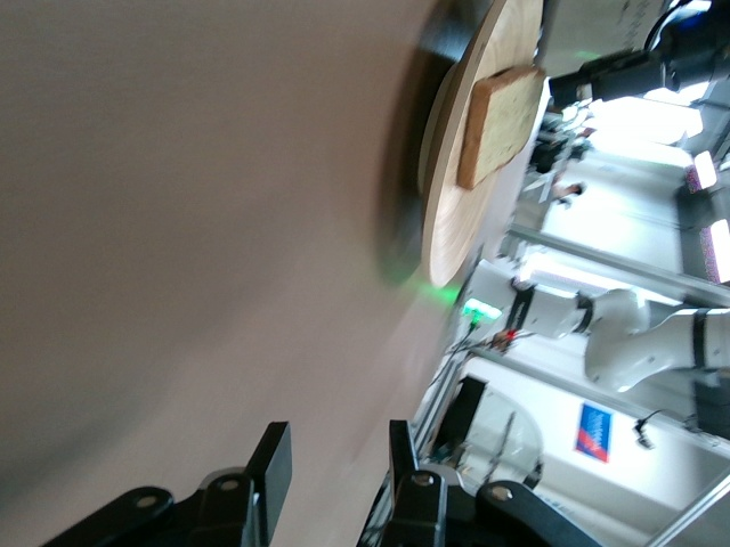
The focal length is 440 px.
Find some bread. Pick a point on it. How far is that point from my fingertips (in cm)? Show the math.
Where the fingertips would meet: pixel (340, 445), depth ≈ 16.4 cm
Bread: pixel (505, 99), depth ≈ 35.6 cm
Ahead = object depth − fingertip depth = 35.6 − 16.4 = 19.2 cm
Right of the fingertips ≈ 12.2 cm
Down from the fingertips ≈ -20.7 cm
Total distance = √(ahead² + right² + down²) = √(19.2² + 12.2² + (-20.7)²) = 30.8 cm
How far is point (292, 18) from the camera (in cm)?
18.0
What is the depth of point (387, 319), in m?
0.480
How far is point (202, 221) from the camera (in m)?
0.169
